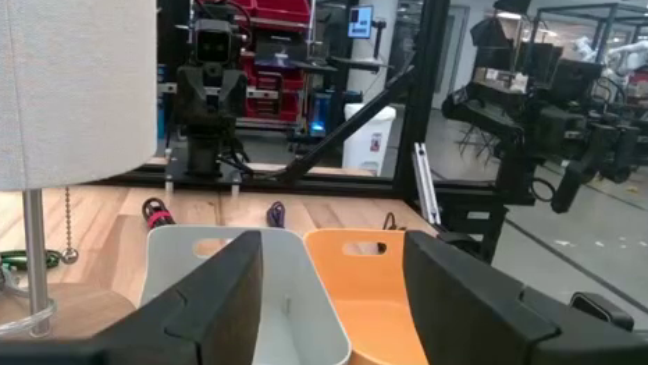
1. Estimate how far point [234, 283] lies from the bins @ [289, 335] in the physical scene.
A) 19 cm
B) 37 cm
C) 10 cm
B
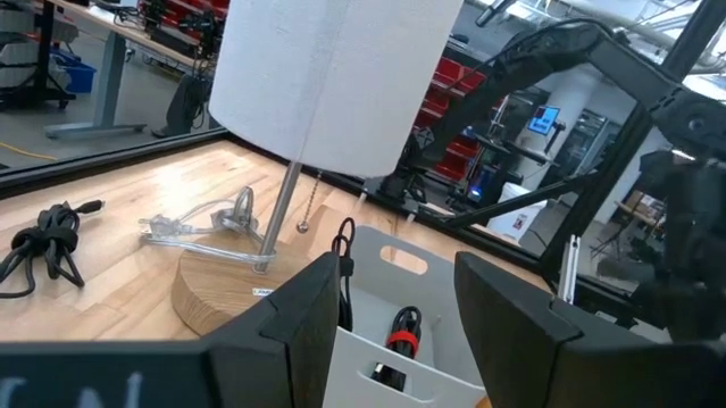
2. Estimate how far point [100, 275] lies from the tray @ [397, 272] in the physical scene.
A) 30 cm
B) 50 cm
A
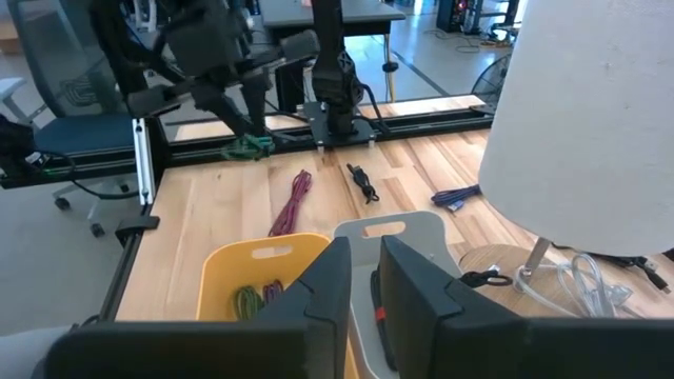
3. Estimate how far point [469, 180] lies from point [256, 241] in the physical scene.
A) 41 cm
B) 20 cm
C) 84 cm
D) 176 cm
A
